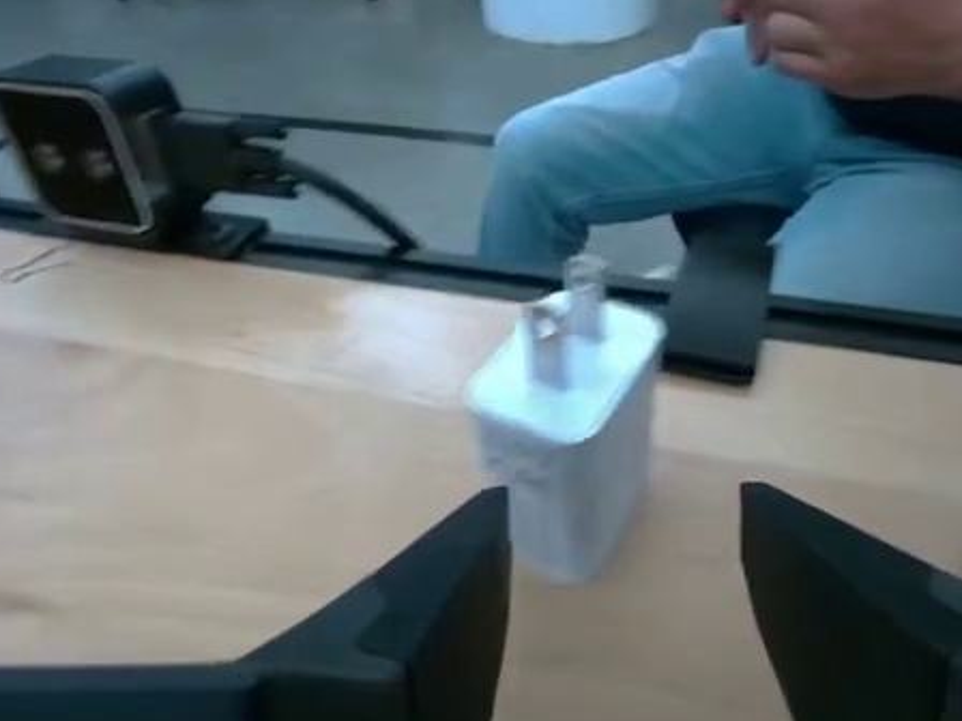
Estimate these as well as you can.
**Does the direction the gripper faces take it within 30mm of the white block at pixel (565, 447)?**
yes

